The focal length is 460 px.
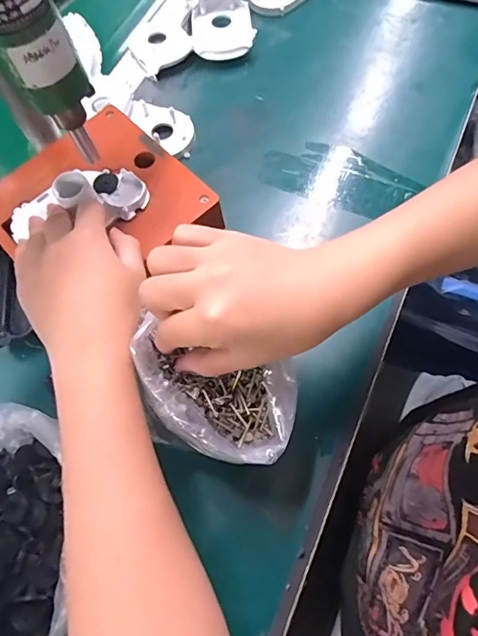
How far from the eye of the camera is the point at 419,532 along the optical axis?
0.288 meters

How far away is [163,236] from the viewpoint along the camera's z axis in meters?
0.361

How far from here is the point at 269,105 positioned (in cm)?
48.3

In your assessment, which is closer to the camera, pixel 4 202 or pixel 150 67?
pixel 4 202

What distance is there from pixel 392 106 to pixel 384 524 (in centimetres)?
39.9

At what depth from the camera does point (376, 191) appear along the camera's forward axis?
434 mm

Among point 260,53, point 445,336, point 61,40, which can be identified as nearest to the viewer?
point 61,40

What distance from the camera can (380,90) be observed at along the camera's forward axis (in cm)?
47.8

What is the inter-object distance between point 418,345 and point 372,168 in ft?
0.858

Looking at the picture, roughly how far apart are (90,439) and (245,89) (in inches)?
15.87

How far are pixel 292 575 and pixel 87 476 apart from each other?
172 millimetres

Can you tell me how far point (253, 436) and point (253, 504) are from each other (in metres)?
0.080

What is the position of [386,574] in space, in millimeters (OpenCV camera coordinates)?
(94, 162, 295)

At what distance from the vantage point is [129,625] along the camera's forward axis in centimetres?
21.4

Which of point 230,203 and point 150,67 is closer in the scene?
point 230,203

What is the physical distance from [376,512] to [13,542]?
0.249 meters

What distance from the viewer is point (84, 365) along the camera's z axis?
267 millimetres

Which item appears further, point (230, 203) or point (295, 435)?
point (230, 203)

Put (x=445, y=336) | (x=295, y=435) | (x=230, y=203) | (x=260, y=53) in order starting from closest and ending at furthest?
1. (x=295, y=435)
2. (x=230, y=203)
3. (x=260, y=53)
4. (x=445, y=336)

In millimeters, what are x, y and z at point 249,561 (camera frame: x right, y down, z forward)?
(8, 171, 333)

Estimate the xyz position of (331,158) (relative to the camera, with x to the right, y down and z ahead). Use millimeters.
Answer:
(93, -160, 451)

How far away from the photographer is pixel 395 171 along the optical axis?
43.9 centimetres

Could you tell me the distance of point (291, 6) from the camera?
529mm
